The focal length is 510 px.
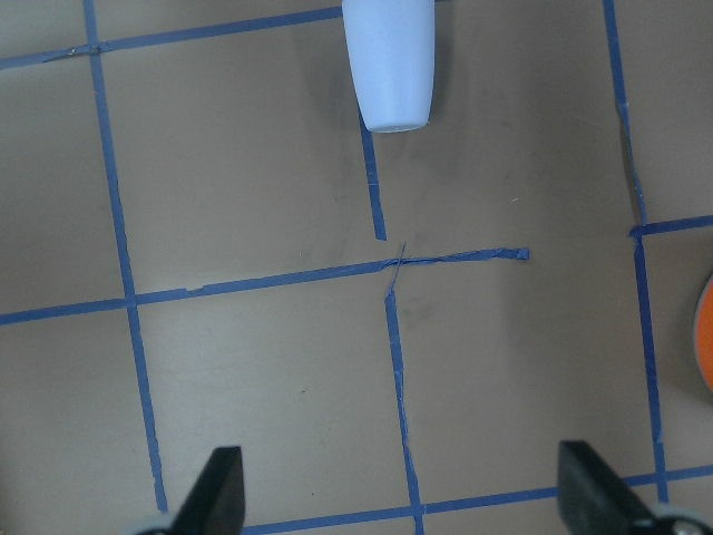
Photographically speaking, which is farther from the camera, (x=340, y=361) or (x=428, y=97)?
(x=340, y=361)

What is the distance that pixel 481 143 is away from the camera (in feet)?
1.595

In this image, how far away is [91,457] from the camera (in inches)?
19.84

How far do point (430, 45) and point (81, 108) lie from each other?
330 mm

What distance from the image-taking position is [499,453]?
1.642 ft

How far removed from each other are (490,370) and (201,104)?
14.76 inches

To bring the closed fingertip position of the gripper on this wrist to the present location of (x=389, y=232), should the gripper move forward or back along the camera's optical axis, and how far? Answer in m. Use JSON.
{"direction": "forward", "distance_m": 0.331}

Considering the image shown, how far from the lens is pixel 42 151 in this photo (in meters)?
0.489

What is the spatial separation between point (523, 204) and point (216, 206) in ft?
0.955

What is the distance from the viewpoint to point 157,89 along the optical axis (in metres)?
0.485

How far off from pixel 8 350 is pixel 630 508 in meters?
0.559

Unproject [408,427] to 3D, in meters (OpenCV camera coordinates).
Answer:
(0.044, 0.159, 0.500)

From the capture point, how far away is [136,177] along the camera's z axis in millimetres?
490

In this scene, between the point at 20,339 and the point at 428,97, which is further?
the point at 20,339

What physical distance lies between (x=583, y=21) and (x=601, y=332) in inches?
11.54

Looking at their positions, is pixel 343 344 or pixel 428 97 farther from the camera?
pixel 343 344

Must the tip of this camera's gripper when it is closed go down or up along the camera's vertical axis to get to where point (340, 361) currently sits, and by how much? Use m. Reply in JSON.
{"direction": "down", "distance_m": 0.034}

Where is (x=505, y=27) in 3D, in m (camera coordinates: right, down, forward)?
(0.133, -0.221, 0.480)

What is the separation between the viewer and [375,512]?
1.656ft

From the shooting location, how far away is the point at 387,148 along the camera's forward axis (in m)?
0.488

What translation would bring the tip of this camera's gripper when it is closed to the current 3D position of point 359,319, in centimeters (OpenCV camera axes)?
(-1.5, -0.7, 33.6)

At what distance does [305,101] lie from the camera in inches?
19.13

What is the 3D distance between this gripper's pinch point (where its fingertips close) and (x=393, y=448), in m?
0.363

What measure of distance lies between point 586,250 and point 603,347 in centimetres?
9.5

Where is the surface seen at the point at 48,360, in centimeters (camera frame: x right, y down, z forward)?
(-30.6, 9.4, 49.9)
